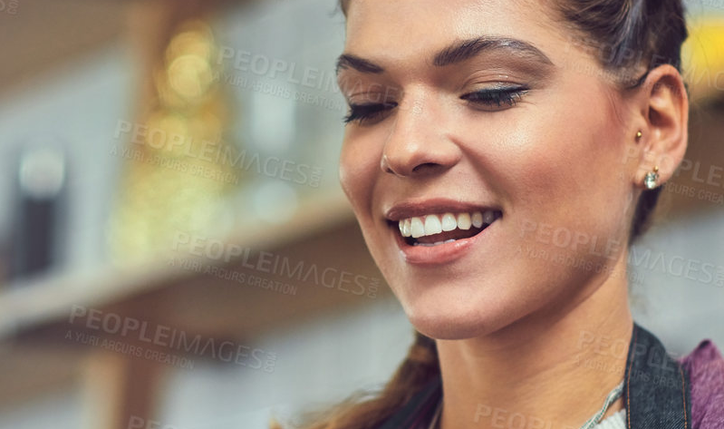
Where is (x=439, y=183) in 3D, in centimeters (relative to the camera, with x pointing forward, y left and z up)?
(131, -6, 2)

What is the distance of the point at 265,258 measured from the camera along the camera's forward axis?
7.61ft

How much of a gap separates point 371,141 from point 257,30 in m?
1.49

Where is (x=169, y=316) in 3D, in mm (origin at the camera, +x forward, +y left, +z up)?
(2572, 293, -156)

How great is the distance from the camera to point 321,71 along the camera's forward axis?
2623 mm

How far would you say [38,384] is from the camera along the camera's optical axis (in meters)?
3.06

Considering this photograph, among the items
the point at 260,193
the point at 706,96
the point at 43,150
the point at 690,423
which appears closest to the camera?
the point at 690,423

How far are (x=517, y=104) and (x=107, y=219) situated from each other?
149 centimetres

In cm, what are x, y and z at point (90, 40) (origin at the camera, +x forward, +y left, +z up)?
(300, 48, 31)

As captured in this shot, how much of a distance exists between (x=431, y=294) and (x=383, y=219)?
81 millimetres

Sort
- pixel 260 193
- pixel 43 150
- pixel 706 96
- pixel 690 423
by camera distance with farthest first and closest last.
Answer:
pixel 43 150
pixel 260 193
pixel 706 96
pixel 690 423

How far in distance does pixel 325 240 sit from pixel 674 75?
2.93 ft

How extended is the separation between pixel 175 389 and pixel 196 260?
606mm

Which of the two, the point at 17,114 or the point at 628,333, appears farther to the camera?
the point at 17,114

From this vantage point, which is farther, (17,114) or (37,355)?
(17,114)

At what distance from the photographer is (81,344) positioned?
265cm

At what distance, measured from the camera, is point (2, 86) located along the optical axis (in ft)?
10.7

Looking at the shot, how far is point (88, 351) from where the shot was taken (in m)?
2.65

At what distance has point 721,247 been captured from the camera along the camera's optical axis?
7.31ft

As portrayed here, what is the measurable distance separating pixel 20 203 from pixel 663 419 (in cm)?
178

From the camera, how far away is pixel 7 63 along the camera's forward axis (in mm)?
3118

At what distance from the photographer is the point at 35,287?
260cm
